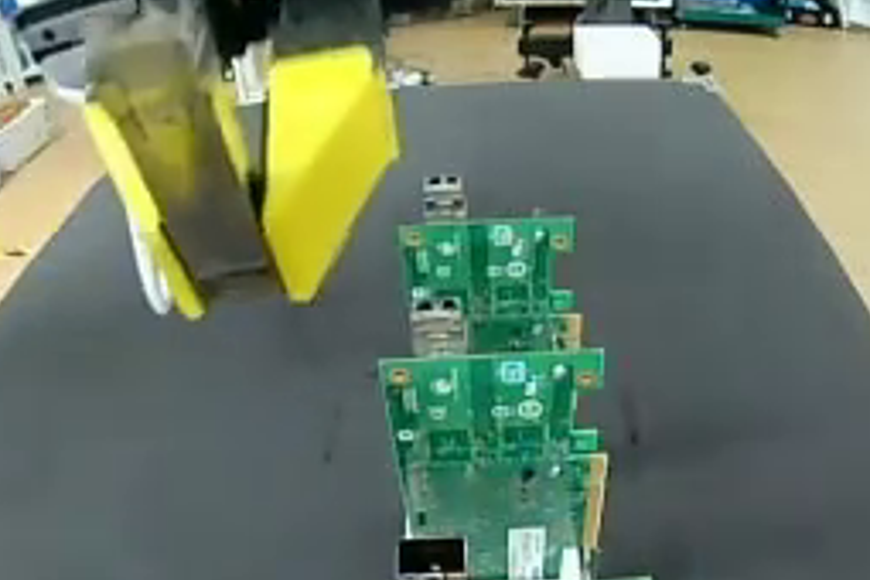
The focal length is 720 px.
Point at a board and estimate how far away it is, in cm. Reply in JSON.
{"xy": [482, 274], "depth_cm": 27.4}
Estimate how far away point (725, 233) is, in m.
0.510
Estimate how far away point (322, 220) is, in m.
0.110
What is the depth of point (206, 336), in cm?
47.1
